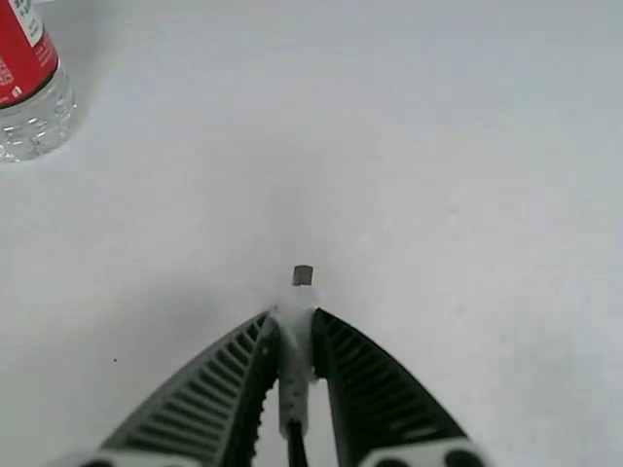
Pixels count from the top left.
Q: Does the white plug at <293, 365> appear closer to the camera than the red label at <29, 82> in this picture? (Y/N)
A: Y.
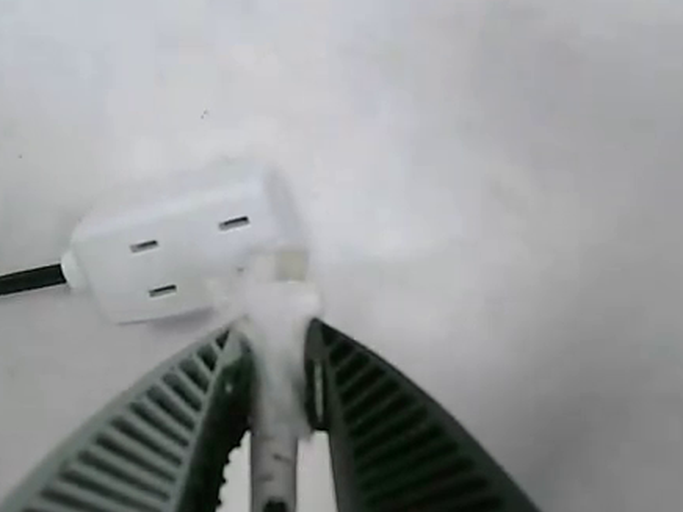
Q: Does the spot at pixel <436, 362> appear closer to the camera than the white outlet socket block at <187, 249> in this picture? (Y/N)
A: N.
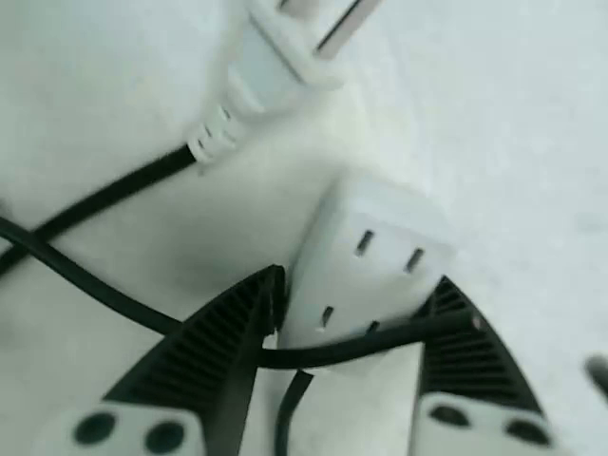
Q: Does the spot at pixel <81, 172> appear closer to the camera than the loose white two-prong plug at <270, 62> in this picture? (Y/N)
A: N.
